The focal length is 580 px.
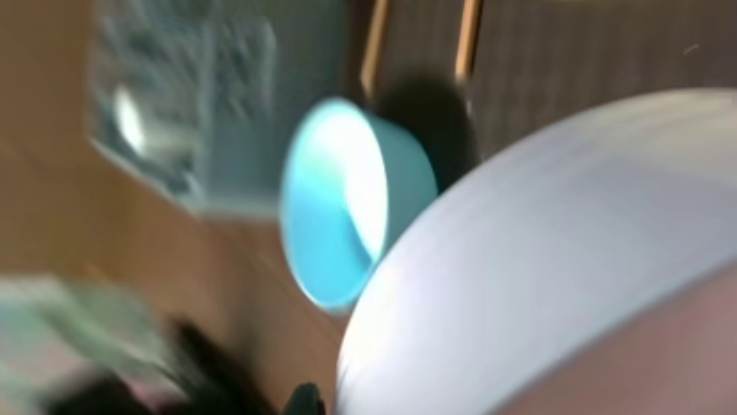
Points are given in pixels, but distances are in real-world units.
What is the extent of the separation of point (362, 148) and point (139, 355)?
88.6cm

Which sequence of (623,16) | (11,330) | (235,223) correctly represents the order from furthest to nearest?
(11,330)
(235,223)
(623,16)

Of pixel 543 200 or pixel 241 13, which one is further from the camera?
pixel 241 13

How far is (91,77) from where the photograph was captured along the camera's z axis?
93.3 cm

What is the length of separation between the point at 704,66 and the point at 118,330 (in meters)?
1.055

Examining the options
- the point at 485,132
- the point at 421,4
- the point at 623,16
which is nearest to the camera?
the point at 623,16

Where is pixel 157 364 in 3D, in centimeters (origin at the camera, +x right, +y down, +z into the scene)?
(-41.2, 30.5, 109.0)

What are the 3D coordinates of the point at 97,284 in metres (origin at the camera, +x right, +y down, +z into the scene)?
(-0.491, 0.138, 1.006)

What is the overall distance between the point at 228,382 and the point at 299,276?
0.848 ft

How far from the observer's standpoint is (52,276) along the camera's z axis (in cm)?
95.9

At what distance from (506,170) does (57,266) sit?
1.045 m

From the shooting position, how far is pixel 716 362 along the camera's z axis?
124mm

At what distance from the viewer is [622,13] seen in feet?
0.802

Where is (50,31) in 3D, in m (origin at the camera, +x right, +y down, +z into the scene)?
(-0.506, -0.280, 0.886)

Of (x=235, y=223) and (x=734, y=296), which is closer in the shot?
(x=734, y=296)

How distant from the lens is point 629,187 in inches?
2.66

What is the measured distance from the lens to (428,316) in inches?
2.91

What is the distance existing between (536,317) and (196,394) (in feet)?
1.800

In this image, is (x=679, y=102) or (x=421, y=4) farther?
(x=421, y=4)

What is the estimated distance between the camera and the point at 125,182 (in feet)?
3.273

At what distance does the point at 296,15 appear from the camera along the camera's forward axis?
0.403m

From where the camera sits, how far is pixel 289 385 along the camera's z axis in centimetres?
47.8
